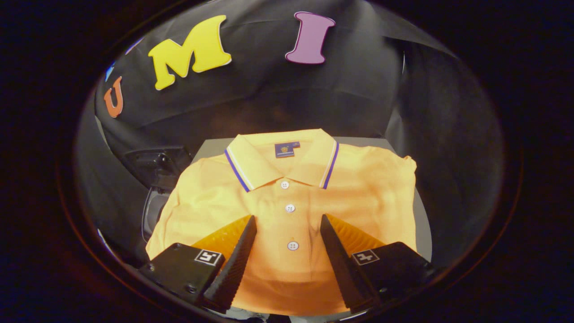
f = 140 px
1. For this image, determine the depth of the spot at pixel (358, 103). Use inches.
19.0
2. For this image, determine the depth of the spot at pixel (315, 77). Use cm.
44.2
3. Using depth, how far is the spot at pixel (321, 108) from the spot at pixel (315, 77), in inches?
6.4
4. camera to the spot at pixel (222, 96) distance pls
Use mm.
457
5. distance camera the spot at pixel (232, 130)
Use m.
0.614
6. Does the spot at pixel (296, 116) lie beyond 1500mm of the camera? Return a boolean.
False
